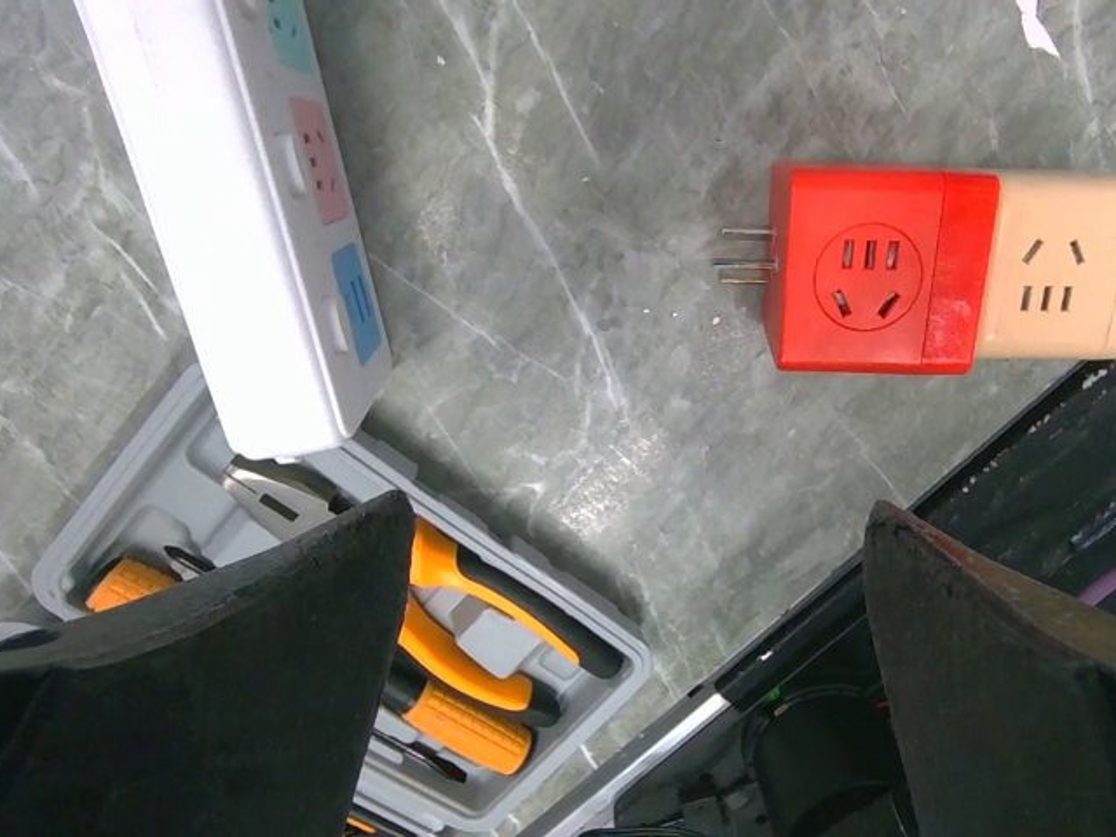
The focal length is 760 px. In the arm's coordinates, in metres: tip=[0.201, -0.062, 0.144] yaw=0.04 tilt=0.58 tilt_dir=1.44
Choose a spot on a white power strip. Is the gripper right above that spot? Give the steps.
White power strip: at (206, 61)
Going straight down, the gripper lands at: (612, 355)
Error right in the image ≈ -0.092 m
Error up in the image ≈ 0.087 m
Image right, in the arm's axes = (cos(yaw), sin(yaw)) = (cos(0.04), sin(0.04)) = (0.999, 0.040)
Image up, in the arm's axes = (-sin(yaw), cos(yaw)) = (-0.040, 0.999)
Move = error right * image right + error up * image up = -0.092 * (0.999, 0.040) + 0.087 * (-0.040, 0.999) = (-0.095, 0.083) m
New position = tip + move = (0.201, -0.062) + (-0.095, 0.083) = (0.106, 0.021) m
Length of the move = sqrt((-0.095)^2 + 0.083^2) = 0.126 m
Lined up (within 0.02 m)? 0.126 >= 0.02, so no
